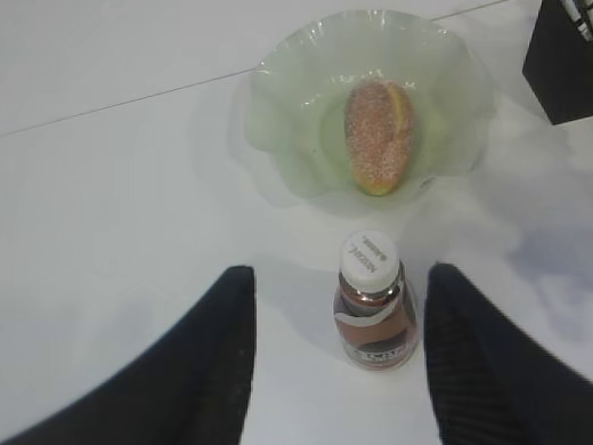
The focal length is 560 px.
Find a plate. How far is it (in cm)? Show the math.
Location: (287, 120)
Endpoints: (250, 90), (490, 125)
Apparent span = sqrt((490 - 250)^2 + (125 - 90)^2) = 243 px
Actual span: about 22.8 cm
Depth = focal length * actual span / apparent span = 560 * 22.8 / 243 = 52.5 cm
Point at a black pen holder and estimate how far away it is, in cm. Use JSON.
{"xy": [592, 46], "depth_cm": 44.3}
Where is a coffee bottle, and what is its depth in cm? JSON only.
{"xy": [374, 302], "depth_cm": 31.5}
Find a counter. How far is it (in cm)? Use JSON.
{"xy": [100, 187], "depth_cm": 54.1}
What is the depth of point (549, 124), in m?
0.528
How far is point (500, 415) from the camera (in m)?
0.074
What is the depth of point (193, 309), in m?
0.097
